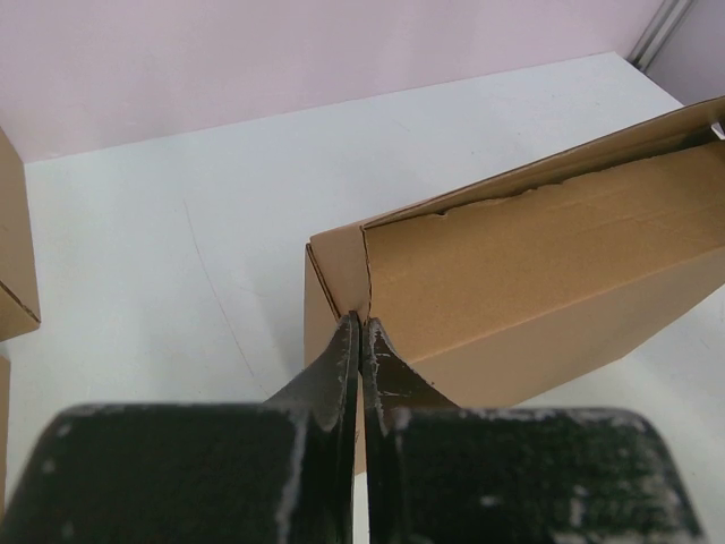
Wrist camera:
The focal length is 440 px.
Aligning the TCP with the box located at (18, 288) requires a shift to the left.
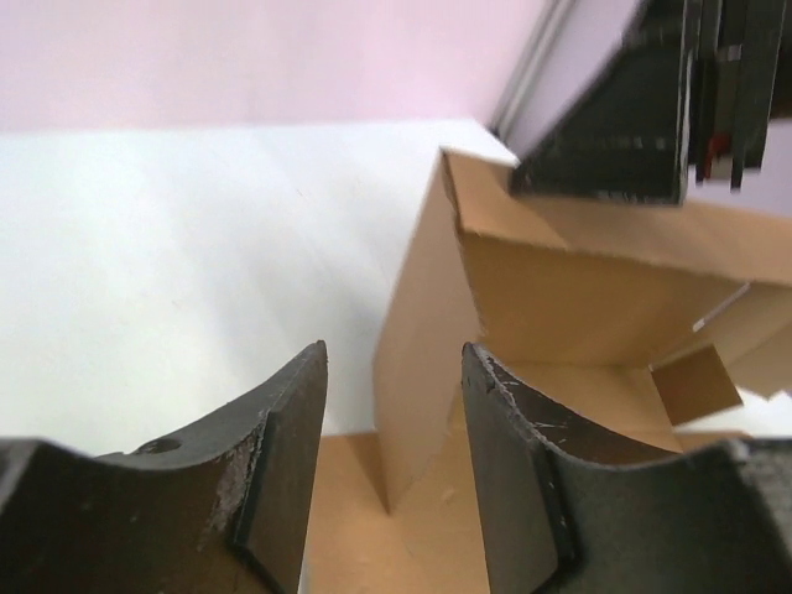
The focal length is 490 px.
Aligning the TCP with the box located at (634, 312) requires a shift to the right.
